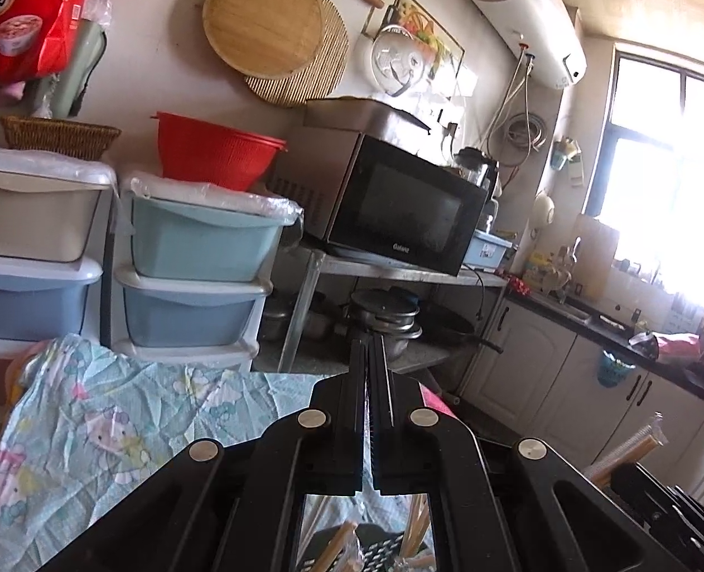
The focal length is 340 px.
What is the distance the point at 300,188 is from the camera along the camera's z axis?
82.8 cm

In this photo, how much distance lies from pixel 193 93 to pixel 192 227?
0.443 meters

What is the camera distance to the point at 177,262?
0.551m

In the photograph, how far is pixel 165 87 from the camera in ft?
2.129

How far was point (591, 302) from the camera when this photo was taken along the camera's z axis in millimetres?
1666

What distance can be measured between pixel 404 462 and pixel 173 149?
2.135 feet

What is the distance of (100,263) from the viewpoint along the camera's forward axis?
50.6 cm

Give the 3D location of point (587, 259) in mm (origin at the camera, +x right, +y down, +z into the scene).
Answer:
(1382, -140, 1676)

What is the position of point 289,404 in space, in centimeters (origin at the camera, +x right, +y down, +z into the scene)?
(-10.6, 20.0, 54.9)

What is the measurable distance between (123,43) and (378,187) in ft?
2.393

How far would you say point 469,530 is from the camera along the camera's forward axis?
0.048 metres

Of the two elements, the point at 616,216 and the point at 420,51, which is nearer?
the point at 420,51

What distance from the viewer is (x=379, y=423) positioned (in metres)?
0.084

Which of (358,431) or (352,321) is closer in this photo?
(358,431)

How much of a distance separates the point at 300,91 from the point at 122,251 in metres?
0.670

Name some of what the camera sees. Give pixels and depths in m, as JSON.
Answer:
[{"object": "holder", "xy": [378, 557], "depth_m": 0.238}]

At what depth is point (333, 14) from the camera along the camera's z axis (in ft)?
2.653

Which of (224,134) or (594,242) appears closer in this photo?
(224,134)
